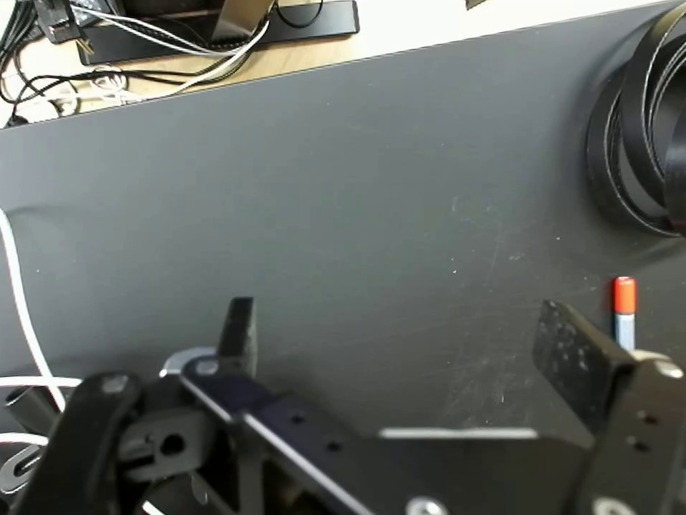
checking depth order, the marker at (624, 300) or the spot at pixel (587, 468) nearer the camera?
That's the spot at pixel (587, 468).
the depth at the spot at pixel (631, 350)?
That's 59.9 cm.
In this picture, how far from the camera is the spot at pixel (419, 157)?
Approximately 50.0 cm.
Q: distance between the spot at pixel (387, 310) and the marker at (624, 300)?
roughly 26.7 cm
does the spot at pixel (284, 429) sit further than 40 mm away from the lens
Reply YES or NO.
YES
